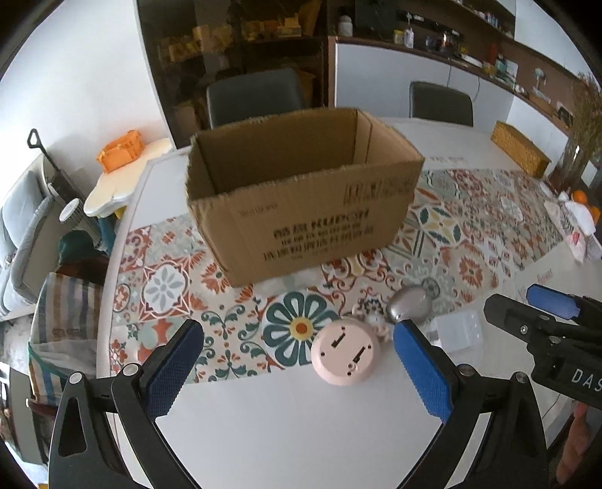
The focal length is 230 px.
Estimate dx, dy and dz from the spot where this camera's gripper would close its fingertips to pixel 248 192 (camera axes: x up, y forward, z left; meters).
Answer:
(0.084, 0.043, 0.039)

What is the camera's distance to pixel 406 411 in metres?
0.194

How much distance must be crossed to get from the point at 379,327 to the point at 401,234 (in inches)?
6.62

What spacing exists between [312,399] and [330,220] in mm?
190

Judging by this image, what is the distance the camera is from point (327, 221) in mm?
230

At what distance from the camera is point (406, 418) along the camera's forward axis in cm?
18.9

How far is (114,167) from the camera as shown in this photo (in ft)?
3.384

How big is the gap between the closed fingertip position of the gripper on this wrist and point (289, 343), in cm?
13.6

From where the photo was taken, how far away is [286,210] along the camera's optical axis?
0.657 feet

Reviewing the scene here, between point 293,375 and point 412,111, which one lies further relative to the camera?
point 412,111

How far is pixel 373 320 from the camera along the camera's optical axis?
0.235m

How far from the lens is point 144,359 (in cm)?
23.4

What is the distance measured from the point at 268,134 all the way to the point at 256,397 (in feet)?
1.046

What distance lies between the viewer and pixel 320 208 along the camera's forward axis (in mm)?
211

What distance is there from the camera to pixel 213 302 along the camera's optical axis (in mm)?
282

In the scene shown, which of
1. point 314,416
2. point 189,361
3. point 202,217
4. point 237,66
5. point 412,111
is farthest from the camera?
point 237,66

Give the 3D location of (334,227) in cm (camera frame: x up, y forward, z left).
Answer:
(3.0, 24.1, -3.8)

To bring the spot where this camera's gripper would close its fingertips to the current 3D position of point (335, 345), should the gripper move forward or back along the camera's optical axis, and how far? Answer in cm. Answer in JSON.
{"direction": "forward", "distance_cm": 8.3}

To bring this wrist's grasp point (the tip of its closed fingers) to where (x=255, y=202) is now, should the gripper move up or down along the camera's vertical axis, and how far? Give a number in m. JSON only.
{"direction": "up", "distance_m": 0.078}

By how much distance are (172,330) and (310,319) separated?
18.0 centimetres

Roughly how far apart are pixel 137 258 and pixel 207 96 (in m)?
0.694

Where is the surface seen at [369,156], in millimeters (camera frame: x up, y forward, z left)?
(143, 299, -102)

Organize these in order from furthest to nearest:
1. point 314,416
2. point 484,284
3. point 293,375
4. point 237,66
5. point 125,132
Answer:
1. point 125,132
2. point 237,66
3. point 484,284
4. point 293,375
5. point 314,416

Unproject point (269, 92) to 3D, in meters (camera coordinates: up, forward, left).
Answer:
(0.626, 0.724, 0.112)

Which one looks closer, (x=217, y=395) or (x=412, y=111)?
(x=217, y=395)

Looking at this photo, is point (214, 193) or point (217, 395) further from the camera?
point (214, 193)

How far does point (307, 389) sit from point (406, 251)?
232 mm
